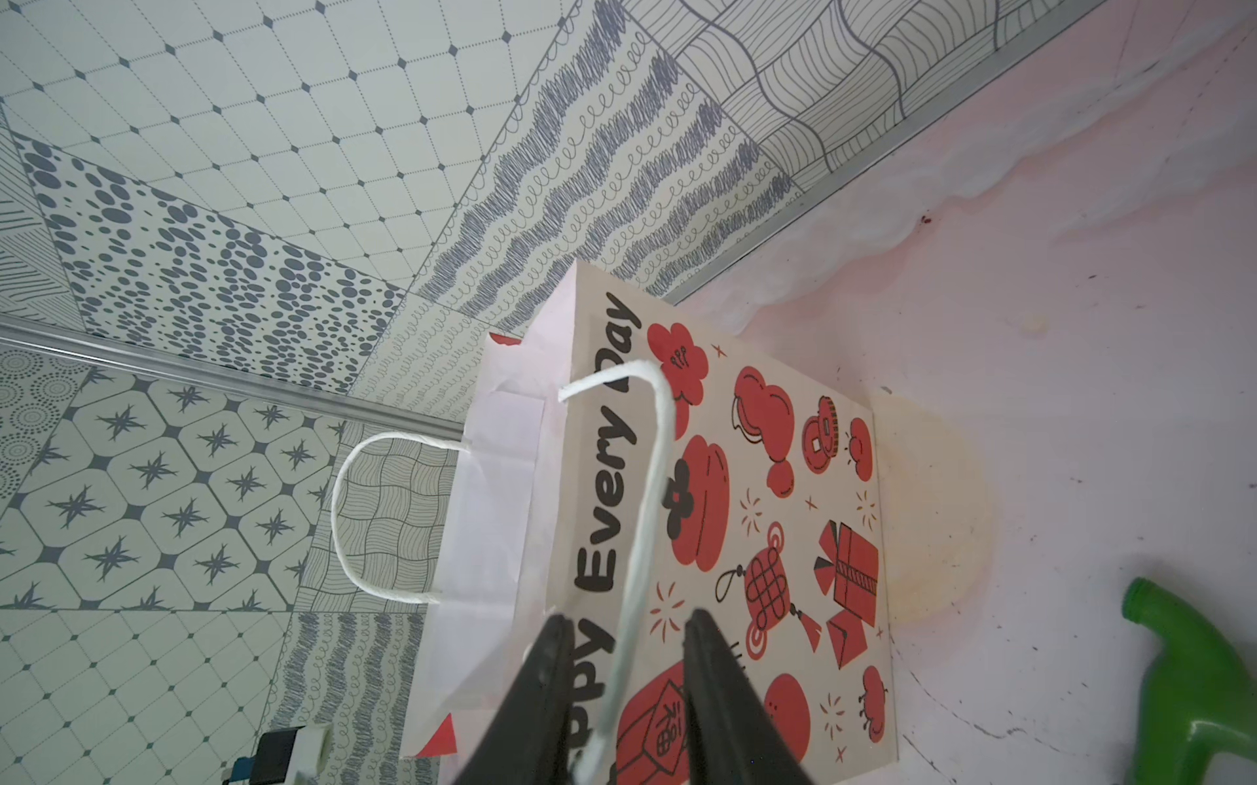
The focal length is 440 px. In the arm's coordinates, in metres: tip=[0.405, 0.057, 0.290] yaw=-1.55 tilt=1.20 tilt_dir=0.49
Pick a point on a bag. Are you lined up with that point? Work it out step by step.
Bag: pixel (766, 508)
Spot straight below the gripper: (991, 649)
Error right in the picture ≈ -0.045 m
Error up in the picture ≈ 0.058 m
Picture right, in the arm's axes = (cos(yaw), sin(yaw)) = (cos(-1.55), sin(-1.55)) = (0.021, -1.000)
Picture up, in the arm's axes = (-sin(yaw), cos(yaw)) = (1.000, 0.021)
Move = error right * picture right + error up * picture up = -0.045 * (0.021, -1.000) + 0.058 * (1.000, 0.021) = (0.057, 0.046) m
New position = tip + move = (0.405, 0.057) + (0.057, 0.046) = (0.462, 0.103) m
Distance to move = sqrt(0.057^2 + 0.046^2) = 0.073 m
Lined up (within 0.02 m)? 0.073 >= 0.02, so no
